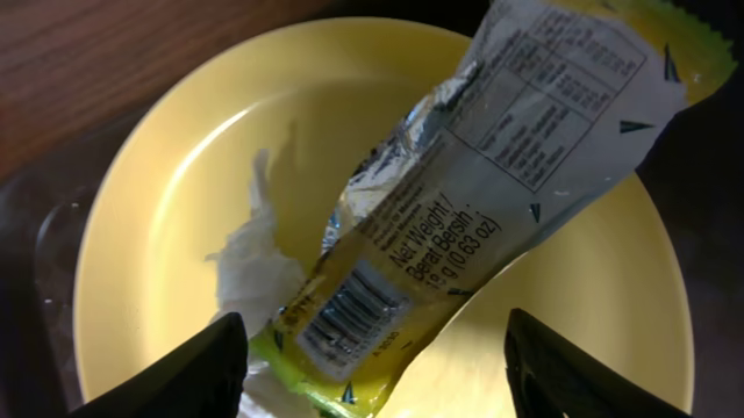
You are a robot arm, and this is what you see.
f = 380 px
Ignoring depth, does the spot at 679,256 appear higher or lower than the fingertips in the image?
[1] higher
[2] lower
1
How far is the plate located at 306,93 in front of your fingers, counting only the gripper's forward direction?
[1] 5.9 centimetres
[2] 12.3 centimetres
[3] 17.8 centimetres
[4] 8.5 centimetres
1
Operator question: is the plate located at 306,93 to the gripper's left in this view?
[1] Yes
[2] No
1
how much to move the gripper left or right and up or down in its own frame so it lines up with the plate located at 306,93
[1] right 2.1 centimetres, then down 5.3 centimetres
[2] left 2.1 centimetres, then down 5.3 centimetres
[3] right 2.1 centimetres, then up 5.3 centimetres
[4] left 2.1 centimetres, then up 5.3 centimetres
4
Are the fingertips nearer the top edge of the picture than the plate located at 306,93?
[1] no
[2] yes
1
